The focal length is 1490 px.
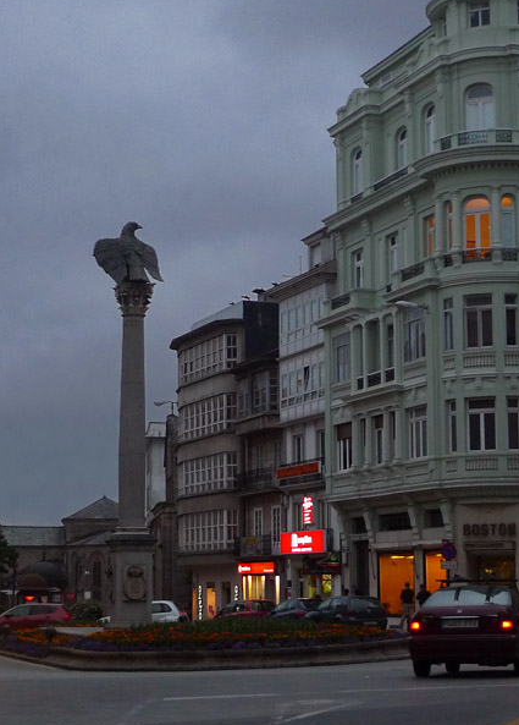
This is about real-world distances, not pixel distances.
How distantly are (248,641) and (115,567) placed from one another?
10.3 metres

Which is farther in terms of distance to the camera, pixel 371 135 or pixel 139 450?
pixel 371 135

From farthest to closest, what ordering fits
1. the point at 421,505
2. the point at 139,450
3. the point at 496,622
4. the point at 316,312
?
1. the point at 316,312
2. the point at 421,505
3. the point at 139,450
4. the point at 496,622

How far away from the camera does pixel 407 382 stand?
58.8 meters

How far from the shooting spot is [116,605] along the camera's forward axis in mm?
39694

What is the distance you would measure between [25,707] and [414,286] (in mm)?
39679

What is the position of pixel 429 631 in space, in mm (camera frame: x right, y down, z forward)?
(2721, 4308, 24002)

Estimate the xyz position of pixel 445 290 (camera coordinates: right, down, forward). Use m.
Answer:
(7.06, -2.74, 56.76)

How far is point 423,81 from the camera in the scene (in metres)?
59.5

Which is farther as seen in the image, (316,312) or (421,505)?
(316,312)

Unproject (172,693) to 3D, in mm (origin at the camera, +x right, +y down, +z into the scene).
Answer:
(-1289, 4918, 22205)

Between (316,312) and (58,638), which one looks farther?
(316,312)

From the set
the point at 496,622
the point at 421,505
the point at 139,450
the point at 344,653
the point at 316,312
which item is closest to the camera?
the point at 496,622

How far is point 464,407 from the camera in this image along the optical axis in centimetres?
5548

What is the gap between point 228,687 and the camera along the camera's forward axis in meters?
23.3

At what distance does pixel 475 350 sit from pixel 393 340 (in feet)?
18.0

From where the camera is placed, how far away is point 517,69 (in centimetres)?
5678

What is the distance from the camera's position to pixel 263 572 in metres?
78.7

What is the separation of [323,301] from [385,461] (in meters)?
13.9

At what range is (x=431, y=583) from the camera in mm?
58304

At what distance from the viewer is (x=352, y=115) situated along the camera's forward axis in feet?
213

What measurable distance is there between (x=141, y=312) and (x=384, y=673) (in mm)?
17579

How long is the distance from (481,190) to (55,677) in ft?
112
